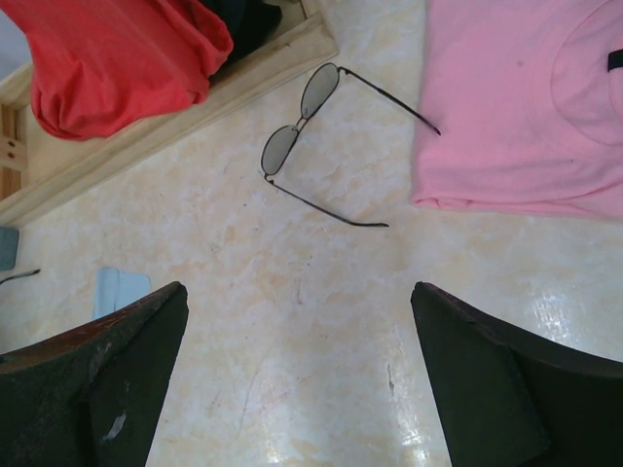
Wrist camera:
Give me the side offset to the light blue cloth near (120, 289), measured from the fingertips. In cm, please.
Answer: left: 24.5 cm
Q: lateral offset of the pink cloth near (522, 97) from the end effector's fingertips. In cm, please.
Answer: right: 18.8 cm
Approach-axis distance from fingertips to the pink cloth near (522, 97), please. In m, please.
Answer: 0.223 m
